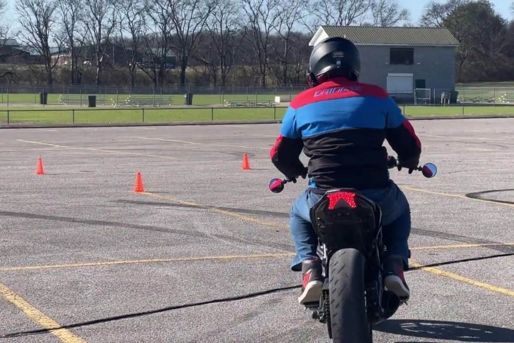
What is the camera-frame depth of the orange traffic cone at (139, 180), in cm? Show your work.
Opposite edges: (139, 171), (139, 192)
Real span parallel to the image plane: about 36.5 cm
Apparent span = 192 - 171 = 21 px
Focal length: about 770 px
Distance = focal length * real span / apparent span = 770 * 36.5 / 21 = 1338.3 cm
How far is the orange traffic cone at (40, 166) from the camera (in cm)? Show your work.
Opposite edges: (40, 156), (40, 174)
Real span parallel to the image plane: about 38.3 cm
Apparent span = 174 - 156 = 18 px
Distance = focal length * real span / apparent span = 770 * 38.3 / 18 = 1638.4 cm
